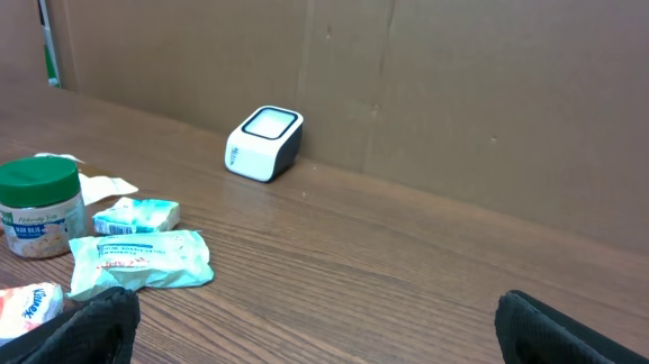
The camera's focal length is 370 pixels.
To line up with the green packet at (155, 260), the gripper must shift left.
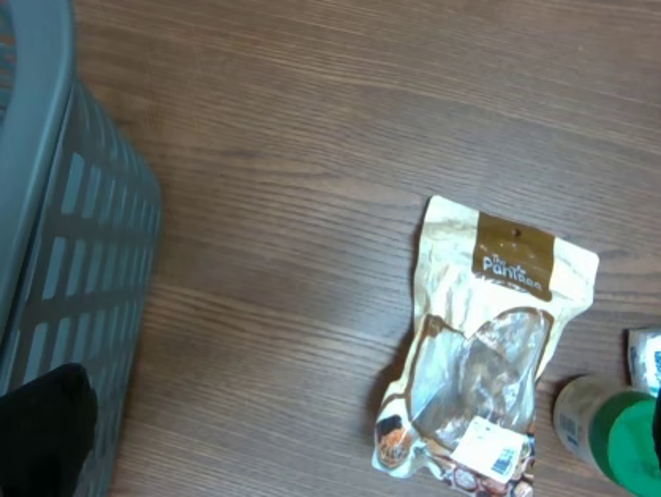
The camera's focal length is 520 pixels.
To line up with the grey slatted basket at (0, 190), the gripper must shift left.
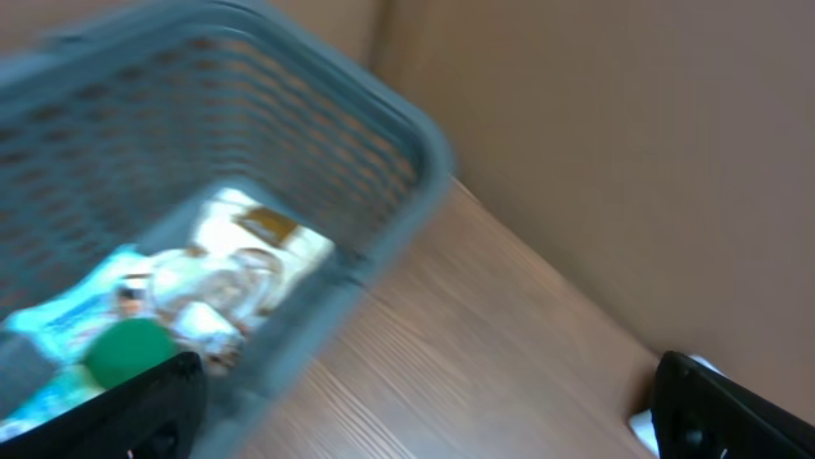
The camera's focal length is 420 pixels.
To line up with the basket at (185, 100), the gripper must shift left.
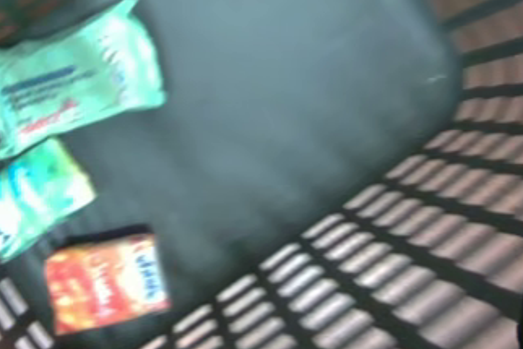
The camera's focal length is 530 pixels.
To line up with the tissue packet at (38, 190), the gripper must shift left.
